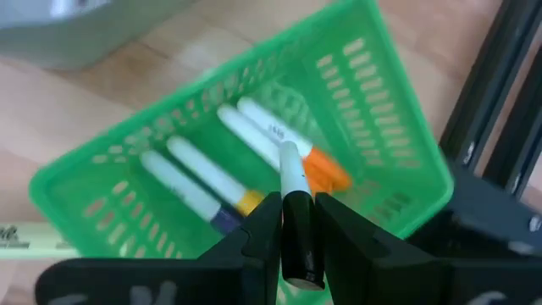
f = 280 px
**Question:** Would pulling the green slotted plastic basket at pixel (372, 101) to the left bring it closer to the centre of the photo?
**Answer:** Yes.

**Question:** Would nudging the camera rightward bring the green slotted plastic basket at pixel (372, 101) closer to the middle of the view?
**Answer:** Yes.

